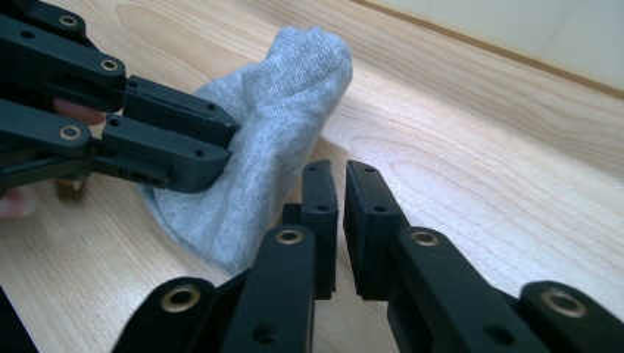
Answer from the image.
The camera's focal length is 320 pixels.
Query: How far is the point at 39,144 from where the picture was taken, in m? Digits only.
Result: 0.086
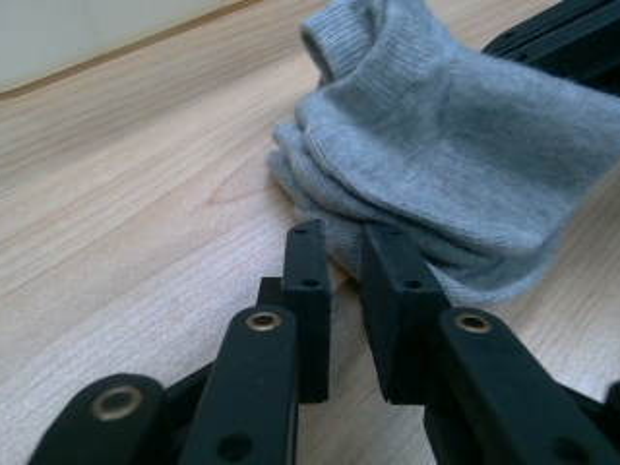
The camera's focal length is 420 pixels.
Query: How far is the point at 409,86 from where the picture was taken, in m? Digits only.
Result: 0.095
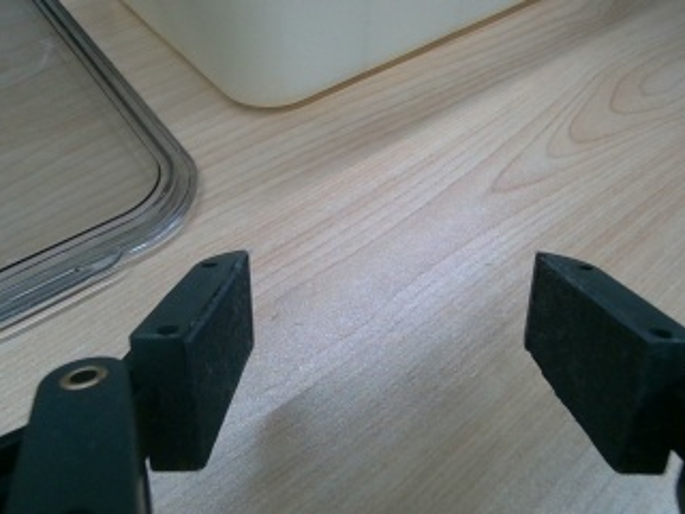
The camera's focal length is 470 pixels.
Query: How far is the point at 176,433 from where the picture was taken, in m? Digits only.
Result: 0.068
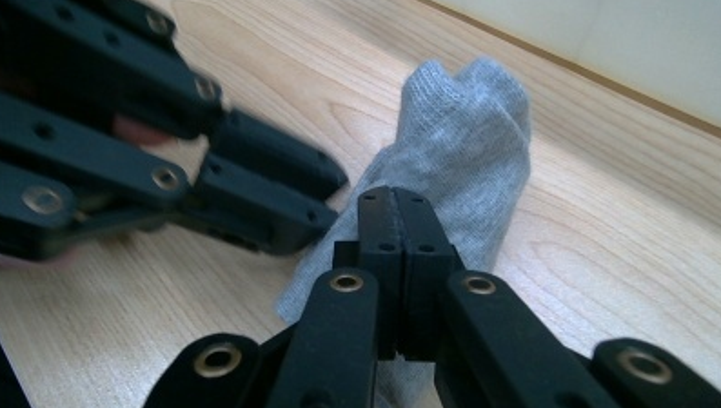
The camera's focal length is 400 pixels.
Query: How far is the point at 720,24 from where the picture was taken, in m? Digits only.
Result: 0.124
